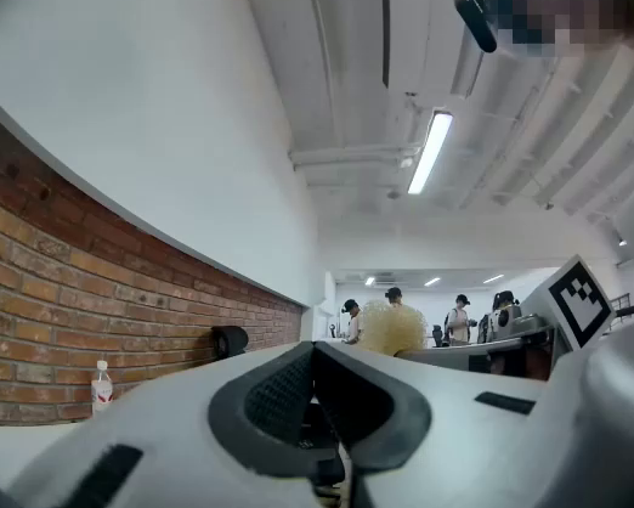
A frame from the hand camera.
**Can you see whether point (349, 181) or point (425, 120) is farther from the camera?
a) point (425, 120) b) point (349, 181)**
b

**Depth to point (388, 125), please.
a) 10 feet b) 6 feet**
b

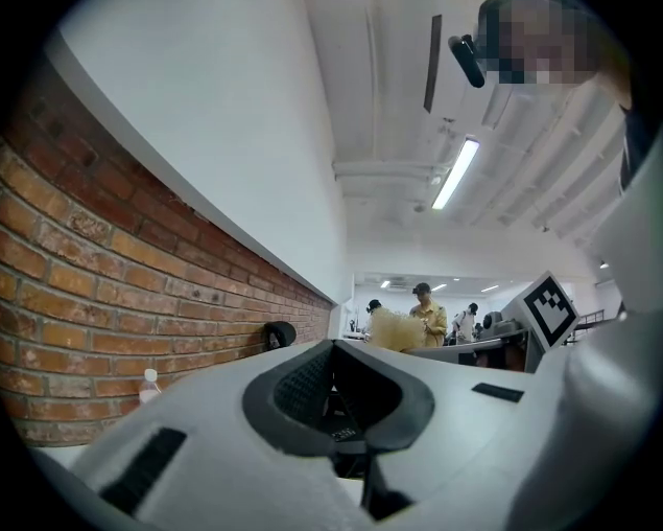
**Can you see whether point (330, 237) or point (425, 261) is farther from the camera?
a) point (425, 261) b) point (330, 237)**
a

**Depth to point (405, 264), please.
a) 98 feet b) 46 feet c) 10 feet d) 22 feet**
c

